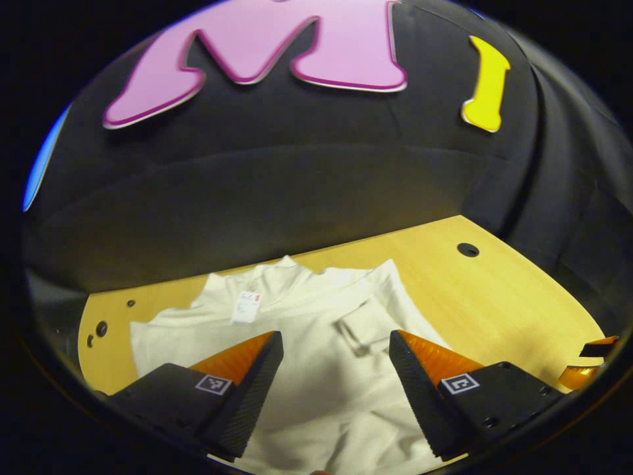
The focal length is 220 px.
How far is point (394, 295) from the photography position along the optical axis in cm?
26.0

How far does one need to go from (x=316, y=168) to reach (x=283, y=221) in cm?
9.8

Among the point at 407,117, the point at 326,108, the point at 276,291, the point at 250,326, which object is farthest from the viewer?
the point at 276,291

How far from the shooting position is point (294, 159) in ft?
0.743

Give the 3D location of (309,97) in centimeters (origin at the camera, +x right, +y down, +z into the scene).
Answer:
(-1.1, -16.3, 17.2)

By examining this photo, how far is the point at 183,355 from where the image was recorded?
209 mm

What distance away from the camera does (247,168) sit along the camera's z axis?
0.216 metres

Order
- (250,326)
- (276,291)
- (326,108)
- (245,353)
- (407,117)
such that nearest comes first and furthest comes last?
1. (245,353)
2. (326,108)
3. (407,117)
4. (250,326)
5. (276,291)

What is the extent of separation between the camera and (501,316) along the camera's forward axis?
20.4 cm

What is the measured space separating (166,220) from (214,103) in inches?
6.67

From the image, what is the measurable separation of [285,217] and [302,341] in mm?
189

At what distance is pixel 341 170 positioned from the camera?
0.853 ft

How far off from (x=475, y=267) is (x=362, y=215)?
0.243m

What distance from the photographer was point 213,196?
0.227 meters

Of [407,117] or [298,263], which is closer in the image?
[407,117]

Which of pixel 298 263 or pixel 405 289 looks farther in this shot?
pixel 298 263

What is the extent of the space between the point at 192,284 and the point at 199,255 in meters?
0.101

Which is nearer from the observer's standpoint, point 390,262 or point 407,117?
point 407,117

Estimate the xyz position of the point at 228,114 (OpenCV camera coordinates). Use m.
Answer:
(-0.090, -0.137, 0.162)

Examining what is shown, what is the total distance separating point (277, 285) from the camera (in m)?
0.325

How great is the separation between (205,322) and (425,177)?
44.5cm

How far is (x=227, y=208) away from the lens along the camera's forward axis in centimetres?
24.8

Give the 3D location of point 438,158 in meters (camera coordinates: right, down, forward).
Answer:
(0.199, -0.153, 0.285)
